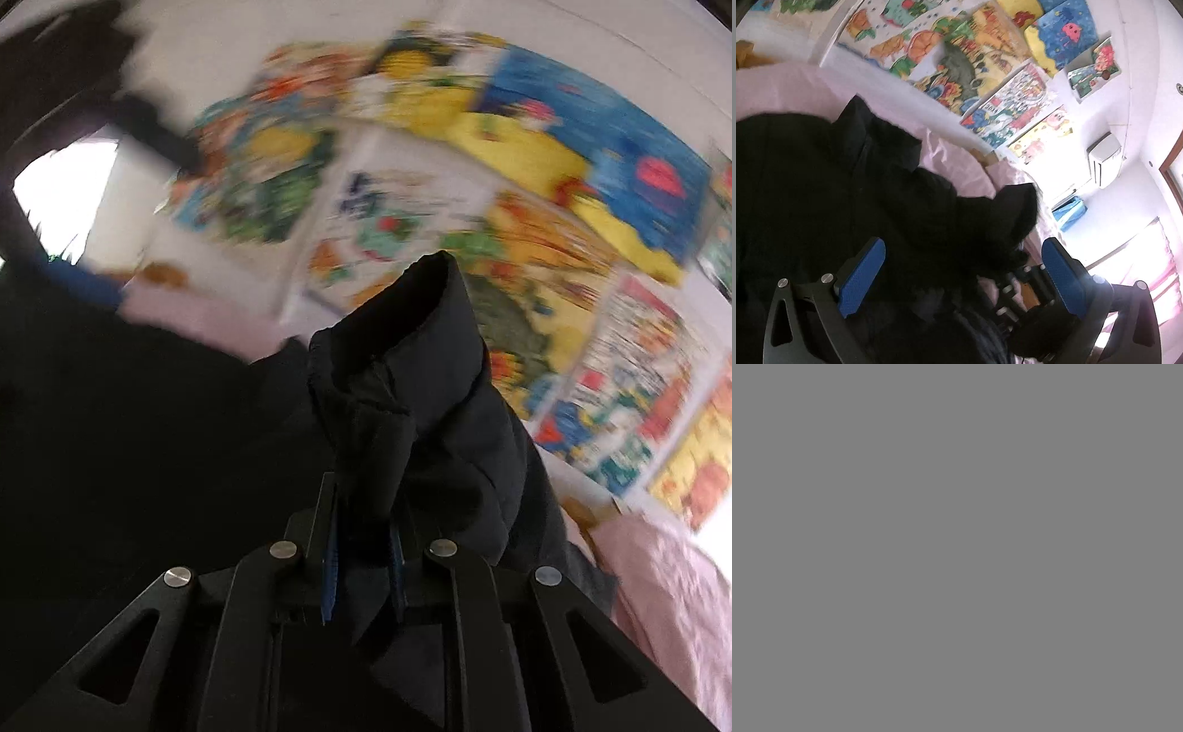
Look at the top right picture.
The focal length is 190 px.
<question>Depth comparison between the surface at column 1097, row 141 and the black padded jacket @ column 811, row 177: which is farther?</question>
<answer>The surface at column 1097, row 141</answer>
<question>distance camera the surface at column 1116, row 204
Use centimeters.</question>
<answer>161.8 cm</answer>
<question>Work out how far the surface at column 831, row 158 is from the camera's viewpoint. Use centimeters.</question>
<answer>27.3 cm</answer>
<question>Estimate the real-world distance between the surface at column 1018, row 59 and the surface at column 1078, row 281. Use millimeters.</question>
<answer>632 mm</answer>
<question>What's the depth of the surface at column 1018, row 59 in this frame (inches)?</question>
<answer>19.1 in</answer>
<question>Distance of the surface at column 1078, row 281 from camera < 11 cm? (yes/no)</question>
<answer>Yes</answer>
